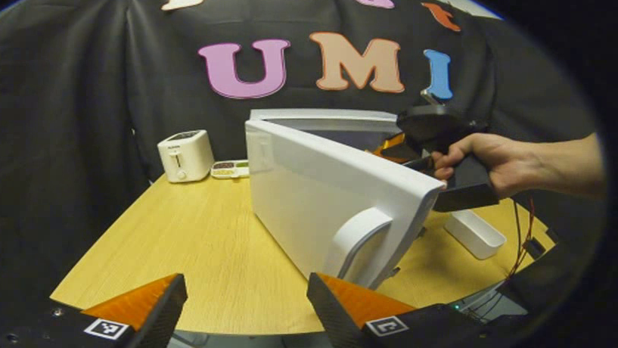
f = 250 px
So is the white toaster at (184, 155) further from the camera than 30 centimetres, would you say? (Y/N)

Y.

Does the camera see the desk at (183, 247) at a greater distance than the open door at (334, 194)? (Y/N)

Y.

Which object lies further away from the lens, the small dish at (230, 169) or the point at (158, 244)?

The small dish at (230, 169).

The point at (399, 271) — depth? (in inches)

13.6 inches.

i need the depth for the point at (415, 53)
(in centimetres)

80.7 centimetres.

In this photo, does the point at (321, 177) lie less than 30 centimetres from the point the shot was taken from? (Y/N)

Y.

